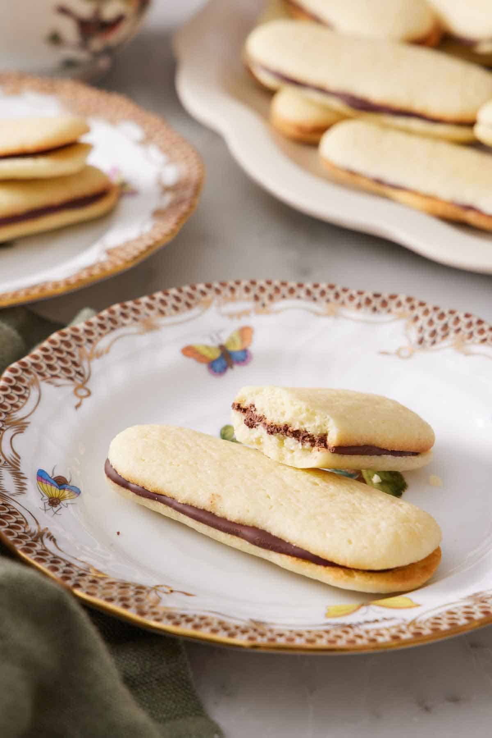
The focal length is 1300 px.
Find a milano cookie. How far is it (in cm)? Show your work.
Position in the image: (276, 508)
Edges: (110, 451), (435, 564)
Size in pixels = sqrt((435 - 110)**2 + (564 - 451)**2) = 344 px
Actual size ~ 8.0 cm
Depth = focal length * actual size / size in pixels = 1300 * 8.0 / 344 = 30.2 cm
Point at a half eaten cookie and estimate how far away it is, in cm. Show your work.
Position in the image: (331, 428)
Edges: (232, 414), (433, 443)
Size in pixels = sqrt((433 - 232)**2 + (443 - 414)**2) = 203 px
Actual size ~ 5.0 cm
Depth = focal length * actual size / size in pixels = 1300 * 5.0 / 203 = 32.0 cm
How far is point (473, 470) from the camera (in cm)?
33.3
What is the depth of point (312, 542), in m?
0.292
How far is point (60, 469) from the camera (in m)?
0.326
